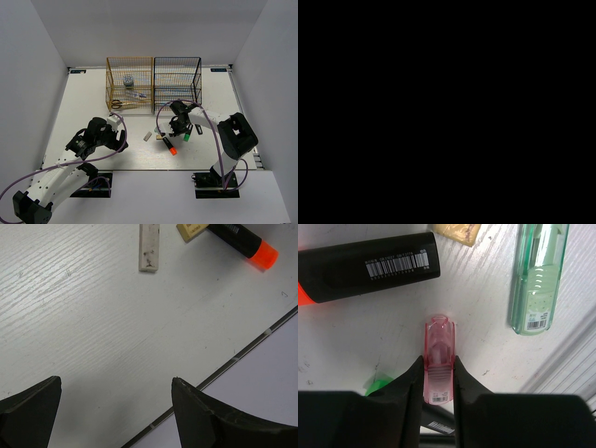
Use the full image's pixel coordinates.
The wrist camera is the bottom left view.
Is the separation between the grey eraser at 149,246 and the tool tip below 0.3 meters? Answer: Yes
